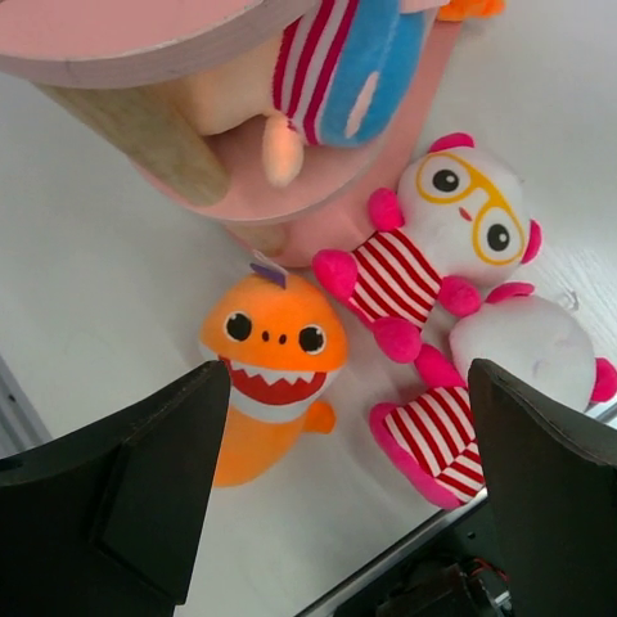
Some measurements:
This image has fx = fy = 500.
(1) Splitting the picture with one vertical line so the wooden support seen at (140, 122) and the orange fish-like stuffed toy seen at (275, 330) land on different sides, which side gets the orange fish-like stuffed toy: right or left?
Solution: right
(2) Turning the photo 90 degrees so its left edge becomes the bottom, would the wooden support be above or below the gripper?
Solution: below
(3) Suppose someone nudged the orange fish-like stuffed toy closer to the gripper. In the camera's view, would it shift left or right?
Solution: right
